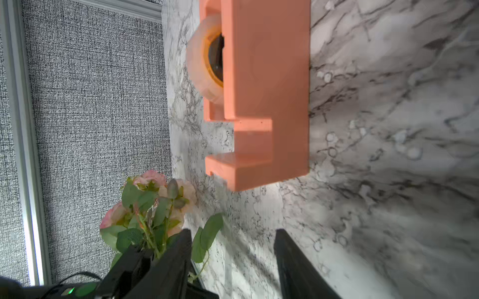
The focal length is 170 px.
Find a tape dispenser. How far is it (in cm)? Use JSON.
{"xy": [261, 104], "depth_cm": 9.3}
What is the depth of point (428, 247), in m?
0.069
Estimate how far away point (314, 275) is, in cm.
6.3
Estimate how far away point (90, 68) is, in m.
0.575
